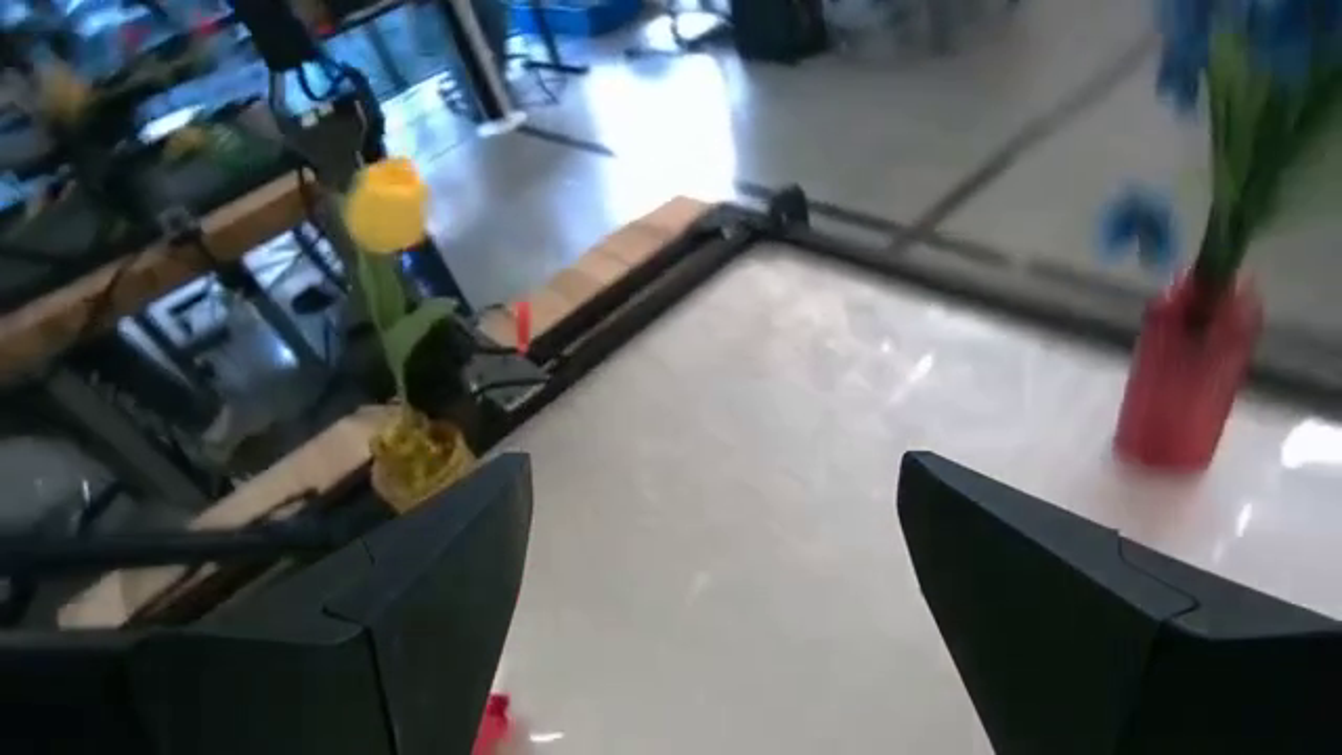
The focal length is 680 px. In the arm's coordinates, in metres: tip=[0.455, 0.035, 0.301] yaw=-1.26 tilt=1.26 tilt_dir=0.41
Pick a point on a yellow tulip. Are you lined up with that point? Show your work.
Yellow tulip: at (388, 198)
Going straight down, the gripper lands: below the image
Error right in the image ≈ -0.151 m
Error up in the image ≈ 0.226 m
Image right, in the arm's axes = (cos(yaw), sin(yaw)) = (cos(-1.26), sin(-1.26)) = (0.306, -0.952)
Image up, in the arm's axes = (-sin(yaw), cos(yaw)) = (0.952, 0.306)
Move = error right × image right + error up × image up = -0.151 × (0.306, -0.952) + 0.226 × (0.952, 0.306) = (0.169, 0.213) m
New position = tip + move = (0.455, 0.035) + (0.169, 0.213) = (0.624, 0.248) m
Distance to move = √(0.169² + 0.213²) = 0.272 m
Lined up (within 0.02 m)? 0.272 ≥ 0.02, so no
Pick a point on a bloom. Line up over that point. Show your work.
Bloom: at (1154, 229)
Going straight down, the gripper lands: below the image
Error right in the image ≈ 0.134 m
Error up in the image ≈ 0.124 m
Image right, in the arm's axes = (cos(yaw), sin(yaw)) = (cos(-1.26), sin(-1.26)) = (0.306, -0.952)
Image up, in the arm's axes = (-sin(yaw), cos(yaw)) = (0.952, 0.306)
Move = error right × image right + error up × image up = 0.134 × (0.306, -0.952) + 0.124 × (0.952, 0.306) = (0.159, -0.090) m
New position = tip + move = (0.455, 0.035) + (0.159, -0.090) = (0.614, -0.055) m
Distance to move = √(0.159² + (-0.090)²) = 0.183 m
Lined up already (within 0.02 m)? 0.183 ≥ 0.02, so no
